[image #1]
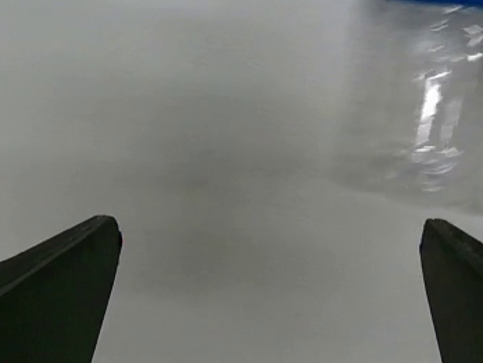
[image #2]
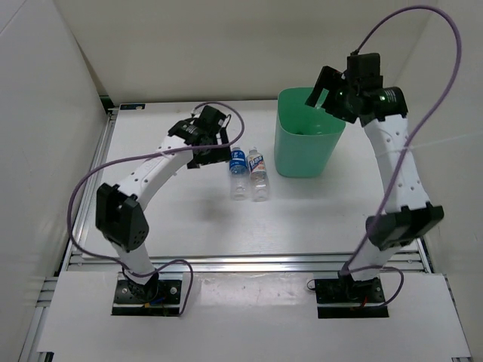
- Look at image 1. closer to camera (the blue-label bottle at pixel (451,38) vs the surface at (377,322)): blue-label bottle at pixel (451,38)
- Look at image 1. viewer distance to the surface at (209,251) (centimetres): 33.0
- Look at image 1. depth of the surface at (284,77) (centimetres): 29.4
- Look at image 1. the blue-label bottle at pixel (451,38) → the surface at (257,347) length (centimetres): 22.3
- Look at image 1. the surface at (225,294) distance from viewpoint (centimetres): 34.0
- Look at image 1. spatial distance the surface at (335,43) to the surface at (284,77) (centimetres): 3.3
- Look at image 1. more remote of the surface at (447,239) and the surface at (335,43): surface at (335,43)
